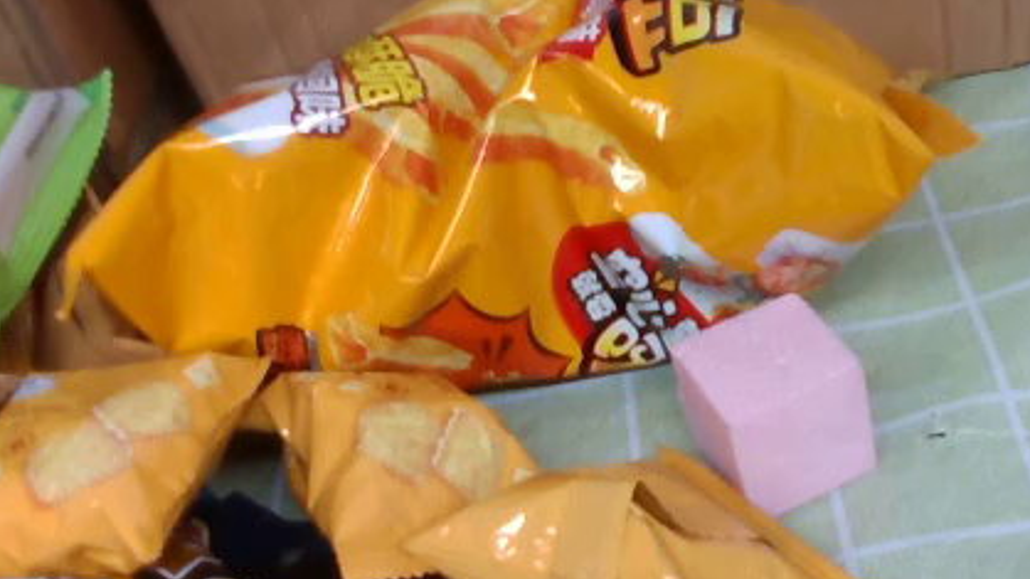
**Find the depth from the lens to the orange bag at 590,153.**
about 0.370 m

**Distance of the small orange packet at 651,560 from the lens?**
about 0.316 m

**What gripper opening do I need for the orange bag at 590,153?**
about 0.107 m

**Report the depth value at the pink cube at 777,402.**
about 0.340 m

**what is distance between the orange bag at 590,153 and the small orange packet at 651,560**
about 0.109 m

